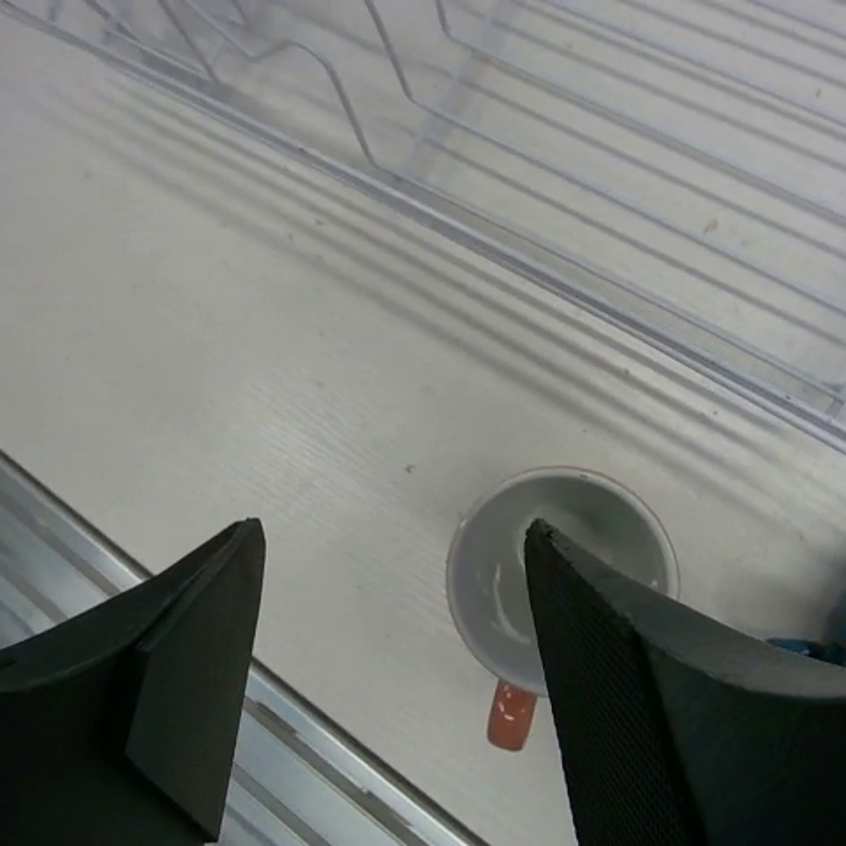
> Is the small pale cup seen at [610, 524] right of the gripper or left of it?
right
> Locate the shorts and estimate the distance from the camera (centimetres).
I can't spot any shorts.
